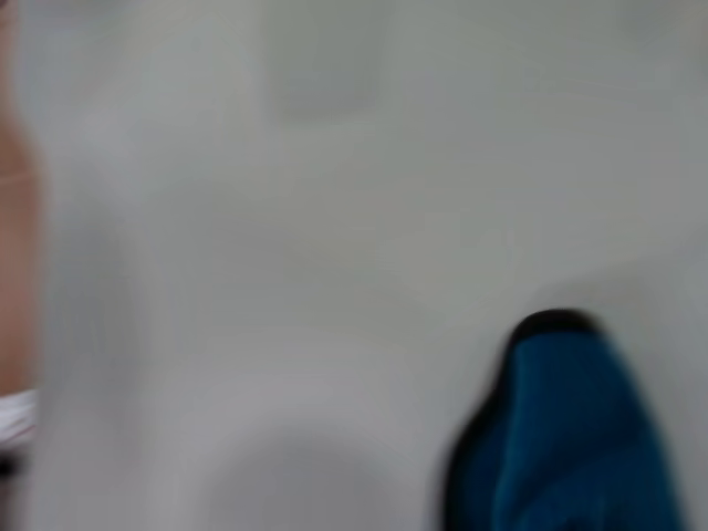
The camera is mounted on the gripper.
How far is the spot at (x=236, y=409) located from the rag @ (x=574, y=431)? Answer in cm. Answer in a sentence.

The direct distance between the spot at (x=236, y=409) and the rag @ (x=574, y=431) works out to 14.2 cm.

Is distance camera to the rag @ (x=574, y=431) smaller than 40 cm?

Yes.

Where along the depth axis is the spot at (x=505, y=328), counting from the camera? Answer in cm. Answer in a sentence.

The spot at (x=505, y=328) is at a depth of 26.5 cm.

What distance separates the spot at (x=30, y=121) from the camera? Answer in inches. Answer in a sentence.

Relative to the camera, the spot at (x=30, y=121) sits at a depth of 13.9 in.

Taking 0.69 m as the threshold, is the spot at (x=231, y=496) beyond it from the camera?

No.

